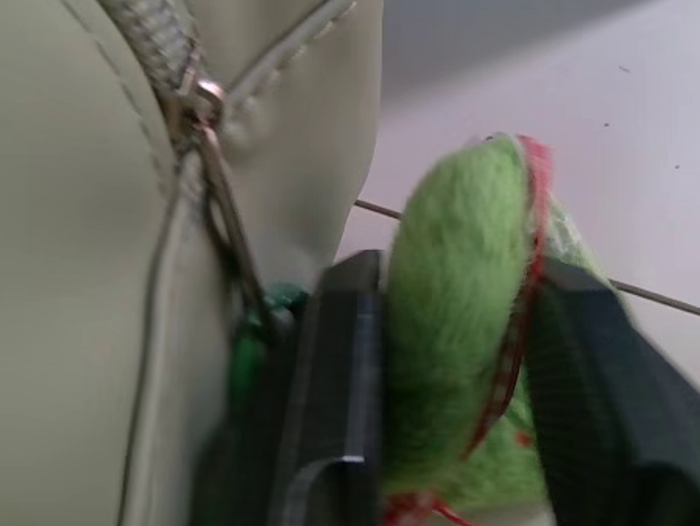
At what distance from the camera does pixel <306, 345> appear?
7 cm from the camera.
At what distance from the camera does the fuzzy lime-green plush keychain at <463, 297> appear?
7 cm from the camera.
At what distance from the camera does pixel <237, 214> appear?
8 cm from the camera.
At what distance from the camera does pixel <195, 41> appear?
7 cm from the camera.
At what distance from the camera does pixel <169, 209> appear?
7 cm from the camera.
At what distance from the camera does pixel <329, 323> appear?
7 cm from the camera.
